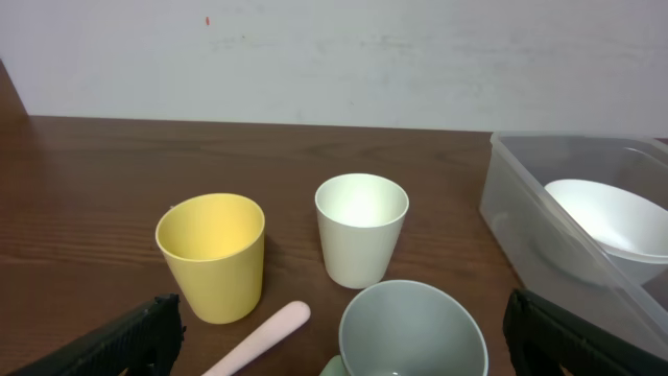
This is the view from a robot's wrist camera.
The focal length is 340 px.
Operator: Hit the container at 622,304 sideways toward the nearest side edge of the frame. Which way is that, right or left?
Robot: Right
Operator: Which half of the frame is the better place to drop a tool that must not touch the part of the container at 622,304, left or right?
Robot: Left
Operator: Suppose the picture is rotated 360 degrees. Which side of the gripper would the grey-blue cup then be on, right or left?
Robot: Right
